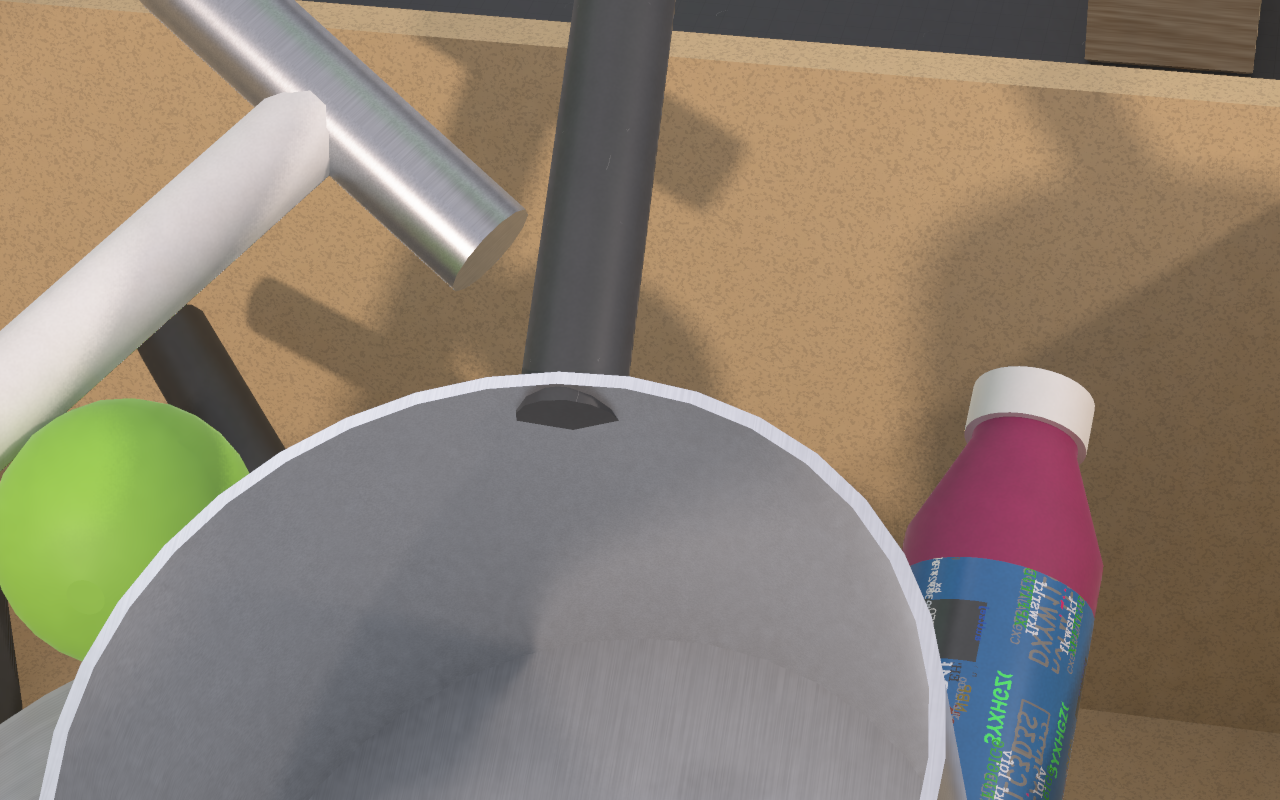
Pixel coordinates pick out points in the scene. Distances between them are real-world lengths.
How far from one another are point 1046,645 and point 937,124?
176mm

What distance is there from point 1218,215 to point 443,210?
0.702 feet

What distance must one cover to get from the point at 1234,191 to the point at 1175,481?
0.099 meters

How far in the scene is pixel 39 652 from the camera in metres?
0.923

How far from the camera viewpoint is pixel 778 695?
625 millimetres

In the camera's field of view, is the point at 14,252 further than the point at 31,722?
Yes

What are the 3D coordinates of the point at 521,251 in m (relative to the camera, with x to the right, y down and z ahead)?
(-0.034, -0.043, 0.830)

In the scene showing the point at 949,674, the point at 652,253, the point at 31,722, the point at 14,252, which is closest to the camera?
the point at 949,674

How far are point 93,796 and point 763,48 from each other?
31.7cm

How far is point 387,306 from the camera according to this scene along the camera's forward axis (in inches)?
33.58

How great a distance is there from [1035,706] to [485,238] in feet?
0.573

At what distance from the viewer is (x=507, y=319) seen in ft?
2.774

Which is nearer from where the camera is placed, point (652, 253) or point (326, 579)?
point (326, 579)

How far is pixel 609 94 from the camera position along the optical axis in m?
0.600

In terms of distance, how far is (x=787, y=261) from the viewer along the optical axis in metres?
0.811

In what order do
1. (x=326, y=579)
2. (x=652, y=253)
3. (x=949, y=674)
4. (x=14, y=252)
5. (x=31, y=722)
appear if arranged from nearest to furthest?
(x=326, y=579) < (x=949, y=674) < (x=31, y=722) < (x=652, y=253) < (x=14, y=252)

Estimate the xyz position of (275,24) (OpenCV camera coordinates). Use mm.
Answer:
(-90, -93, 713)

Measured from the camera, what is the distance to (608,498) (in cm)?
60.0

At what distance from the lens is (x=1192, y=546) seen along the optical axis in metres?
0.838

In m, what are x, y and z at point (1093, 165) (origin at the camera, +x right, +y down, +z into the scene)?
(0.121, -0.063, 0.770)

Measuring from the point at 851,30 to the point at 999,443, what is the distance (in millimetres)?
1927

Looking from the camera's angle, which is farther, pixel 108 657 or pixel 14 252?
pixel 14 252

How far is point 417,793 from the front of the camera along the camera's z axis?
0.629m
